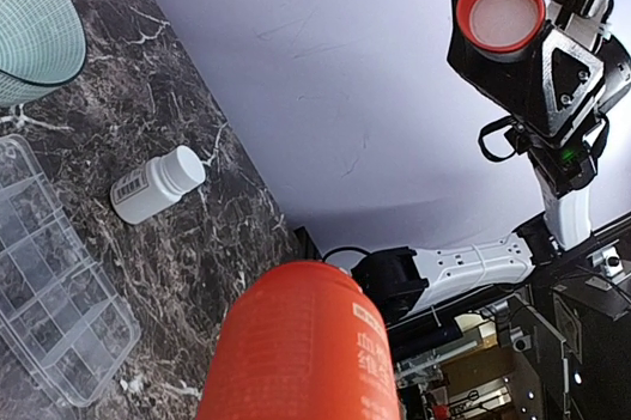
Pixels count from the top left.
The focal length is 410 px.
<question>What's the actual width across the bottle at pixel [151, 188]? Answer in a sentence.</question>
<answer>It measures about 3.1 cm.</answer>
